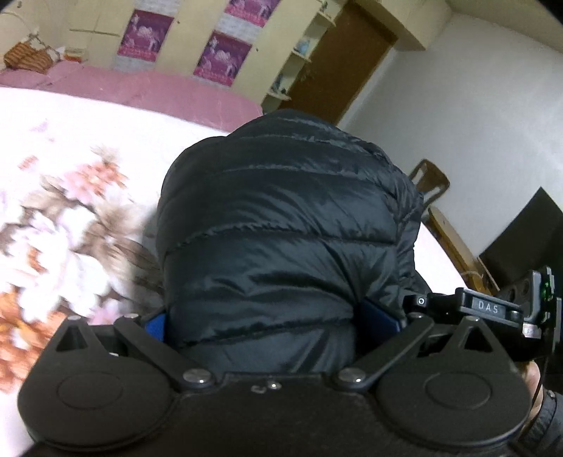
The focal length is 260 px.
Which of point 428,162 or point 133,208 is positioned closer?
point 133,208

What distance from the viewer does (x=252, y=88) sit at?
7.012 feet

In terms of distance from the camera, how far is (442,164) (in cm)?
191.9

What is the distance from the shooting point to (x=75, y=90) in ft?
2.94

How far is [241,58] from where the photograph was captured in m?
1.89

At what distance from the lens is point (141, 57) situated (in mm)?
1602

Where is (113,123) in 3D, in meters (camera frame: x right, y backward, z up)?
(-0.305, -0.389, 0.220)

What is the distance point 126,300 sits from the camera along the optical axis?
0.704ft

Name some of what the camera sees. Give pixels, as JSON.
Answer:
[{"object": "black puffer jacket", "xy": [281, 229]}]

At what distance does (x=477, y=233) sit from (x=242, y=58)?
241.6 centimetres

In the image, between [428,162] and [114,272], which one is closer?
[114,272]

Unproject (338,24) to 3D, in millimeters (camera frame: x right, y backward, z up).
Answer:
(669, -2052, 2320)

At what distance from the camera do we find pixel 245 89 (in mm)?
2127

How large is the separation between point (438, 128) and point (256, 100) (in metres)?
1.75

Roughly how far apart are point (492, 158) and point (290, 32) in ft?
6.53

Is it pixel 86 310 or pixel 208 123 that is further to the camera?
pixel 208 123

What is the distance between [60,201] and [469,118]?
2598 millimetres

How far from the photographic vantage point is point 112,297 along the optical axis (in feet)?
0.68
